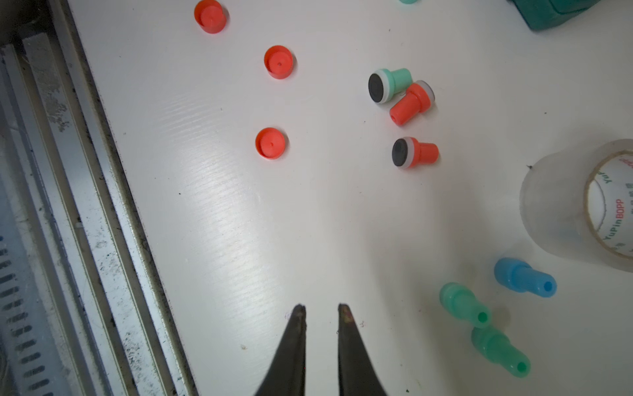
### Side offset from my fingertips to the tape roll seen at column 561, row 202? Reply in plain English.
The left/right gap between the gripper fingers and the tape roll seen at column 561, row 202 measures 19.3cm right.

### Side offset from my fingertips to the blue capped stamp seen at column 523, row 278? Reply in plain English.
The left/right gap between the gripper fingers and the blue capped stamp seen at column 523, row 278 measures 16.9cm right.

### Side offset from my fingertips to the teal stamp seen at column 390, row 84? Reply in plain English.
The left/right gap between the gripper fingers and the teal stamp seen at column 390, row 84 measures 5.8cm right.

### how far forward along the gripper's axis is the tape roll seen at column 561, row 202 relative to the finger tips
Reply in plain English.
The remaining forward travel before the fingers are even with the tape roll seen at column 561, row 202 is 9.7cm.

